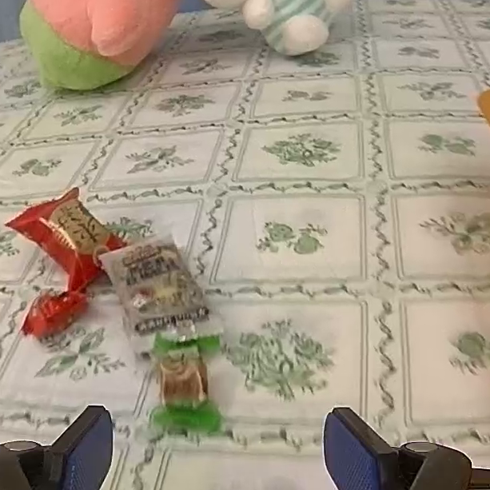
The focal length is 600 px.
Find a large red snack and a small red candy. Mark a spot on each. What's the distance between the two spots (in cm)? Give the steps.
Large red snack: pixel (60, 226), depth ≈ 32.2 cm
Small red candy: pixel (51, 313), depth ≈ 30.0 cm
Difference across the image ≈ 4.7 cm
Depth difference = 32.2 − 30.0 = 2.2 cm
Distance = √(difference across the image² + depth difference²) = √(4.7² + 2.2²) = 5.2 cm
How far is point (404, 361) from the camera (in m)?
0.25
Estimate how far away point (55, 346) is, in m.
0.30
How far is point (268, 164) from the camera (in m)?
0.38
